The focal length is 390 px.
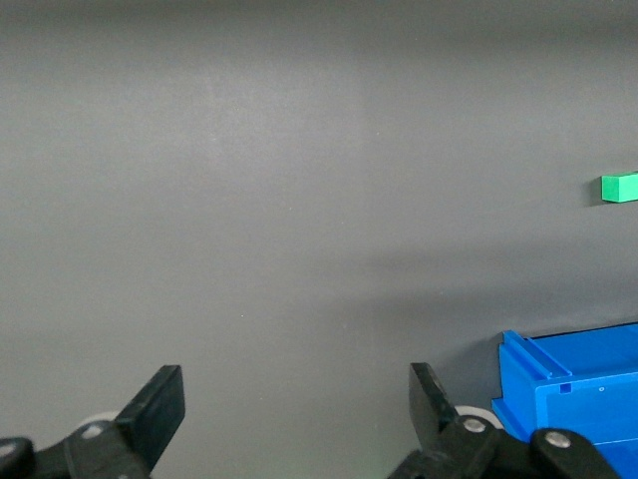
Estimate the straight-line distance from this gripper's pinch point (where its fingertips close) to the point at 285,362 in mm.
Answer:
474

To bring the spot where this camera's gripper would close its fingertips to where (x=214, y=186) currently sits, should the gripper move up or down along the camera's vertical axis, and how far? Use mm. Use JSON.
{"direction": "up", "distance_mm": 147}

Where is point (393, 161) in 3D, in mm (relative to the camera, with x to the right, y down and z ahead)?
(102, -118, 553)

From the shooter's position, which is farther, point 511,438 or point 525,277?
point 525,277

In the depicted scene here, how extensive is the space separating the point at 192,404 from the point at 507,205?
23.15 inches

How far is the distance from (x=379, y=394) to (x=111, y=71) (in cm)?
62.8

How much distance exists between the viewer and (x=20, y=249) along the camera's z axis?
1.930 ft

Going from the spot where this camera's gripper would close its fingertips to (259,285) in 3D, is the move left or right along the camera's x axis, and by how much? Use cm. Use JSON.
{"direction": "left", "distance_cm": 8.5}

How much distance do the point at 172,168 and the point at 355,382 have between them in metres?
0.434

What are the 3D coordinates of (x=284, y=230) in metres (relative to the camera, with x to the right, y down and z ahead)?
(-0.056, -0.020, 0.576)

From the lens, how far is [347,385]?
624mm

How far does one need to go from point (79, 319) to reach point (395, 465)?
0.572 metres

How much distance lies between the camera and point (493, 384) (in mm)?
618

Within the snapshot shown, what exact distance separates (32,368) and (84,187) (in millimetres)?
319

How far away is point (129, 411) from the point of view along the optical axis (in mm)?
117

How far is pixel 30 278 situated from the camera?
59.7cm

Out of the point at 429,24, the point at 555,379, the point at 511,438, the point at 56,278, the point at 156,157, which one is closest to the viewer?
the point at 511,438

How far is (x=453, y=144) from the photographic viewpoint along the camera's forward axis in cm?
54.7

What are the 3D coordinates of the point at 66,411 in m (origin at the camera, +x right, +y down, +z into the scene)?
(-0.429, 0.281, 0.642)

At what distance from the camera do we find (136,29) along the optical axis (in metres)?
0.524

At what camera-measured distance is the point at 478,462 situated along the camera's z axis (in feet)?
0.297

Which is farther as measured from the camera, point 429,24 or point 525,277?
point 525,277

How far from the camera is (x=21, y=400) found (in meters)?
0.639

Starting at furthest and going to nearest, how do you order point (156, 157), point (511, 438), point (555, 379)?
1. point (156, 157)
2. point (555, 379)
3. point (511, 438)

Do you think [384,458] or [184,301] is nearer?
[184,301]

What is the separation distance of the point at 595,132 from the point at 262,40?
1.582 feet

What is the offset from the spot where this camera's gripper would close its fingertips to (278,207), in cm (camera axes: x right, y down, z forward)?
(-5.4, -11.6, 40.5)
